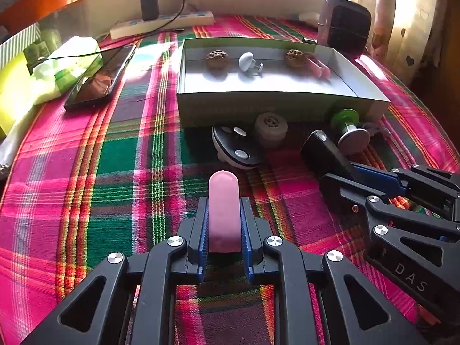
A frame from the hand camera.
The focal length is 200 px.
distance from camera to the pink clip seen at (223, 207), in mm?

104 millimetres

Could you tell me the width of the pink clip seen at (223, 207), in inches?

0.7 inches

